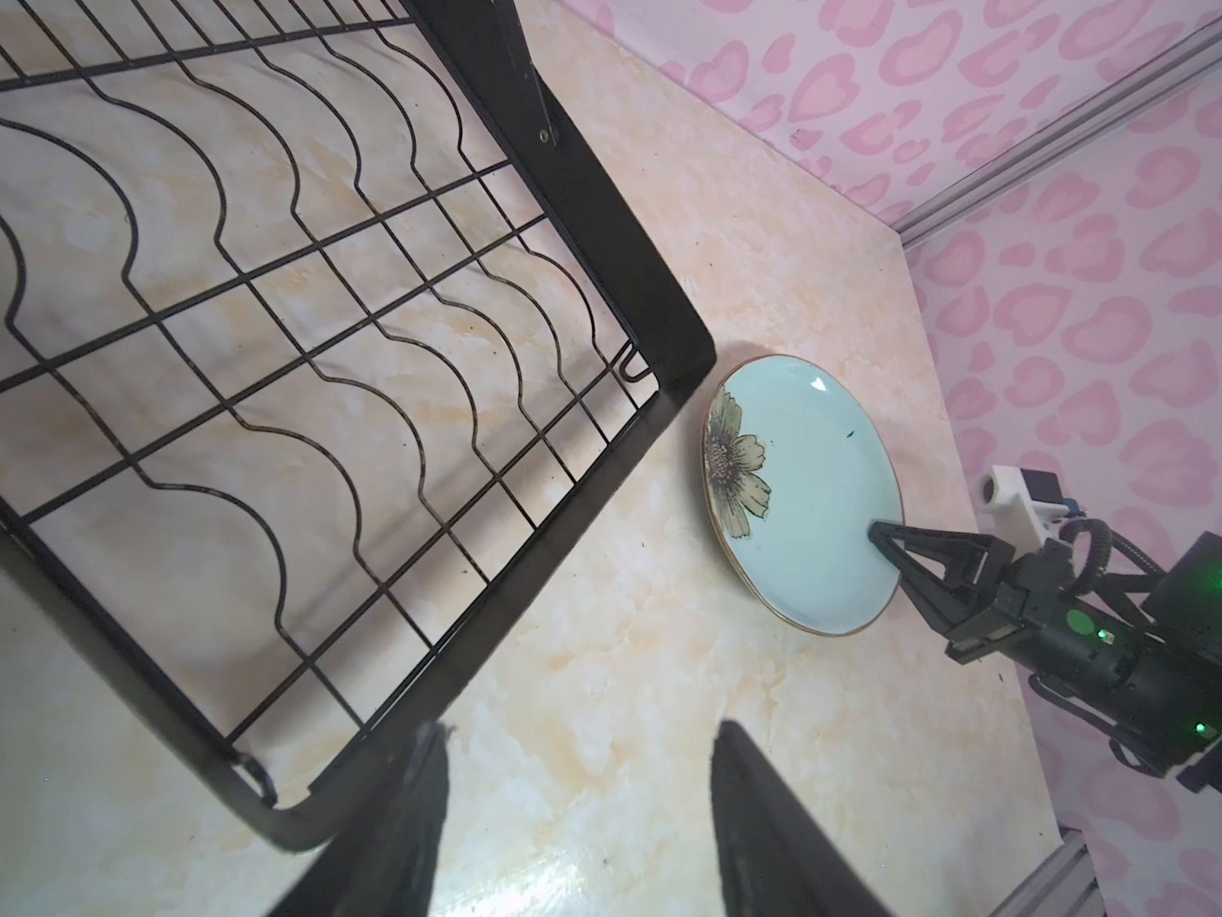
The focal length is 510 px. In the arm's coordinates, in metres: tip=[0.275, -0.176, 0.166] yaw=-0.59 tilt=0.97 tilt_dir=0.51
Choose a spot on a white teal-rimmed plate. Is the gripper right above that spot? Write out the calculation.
White teal-rimmed plate: at (796, 463)
Going straight down, the gripper lands at: (366, 706)
Gap right in the picture ≈ 0.320 m
Gap up in the picture ≈ 0.159 m
Picture right, in the arm's axes = (cos(yaw), sin(yaw)) = (cos(-0.59), sin(-0.59)) = (0.831, -0.556)
Picture up, in the arm's axes = (-sin(yaw), cos(yaw)) = (0.556, 0.831)
Move = gap right × picture right + gap up × picture up = 0.320 × (0.831, -0.556) + 0.159 × (0.556, 0.831) = (0.354, -0.046) m
Goal = tip + move = (0.275, -0.176) + (0.354, -0.046) = (0.629, -0.222) m
Distance to move = √(0.354² + (-0.046)²) = 0.357 m
Lined up (within 0.02 m)? 0.357 ≥ 0.02, so no
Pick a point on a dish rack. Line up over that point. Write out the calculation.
Dish rack: at (286, 341)
Going straight down, the gripper lands at: (366, 706)
Gap right in the picture ≈ -0.053 m
Gap up in the picture ≈ 0.139 m
Picture right, in the arm's axes = (cos(yaw), sin(yaw)) = (cos(-0.59), sin(-0.59)) = (0.831, -0.556)
Picture up, in the arm's axes = (-sin(yaw), cos(yaw)) = (0.556, 0.831)
Move = gap right × picture right + gap up × picture up = -0.053 × (0.831, -0.556) + 0.139 × (0.556, 0.831) = (0.033, 0.145) m
Goal = tip + move = (0.275, -0.176) + (0.033, 0.145) = (0.308, -0.031) m
Distance to move = √(0.033² + 0.145²) = 0.149 m
Lined up to begin with (within 0.02 m)? 0.149 ≥ 0.02, so no
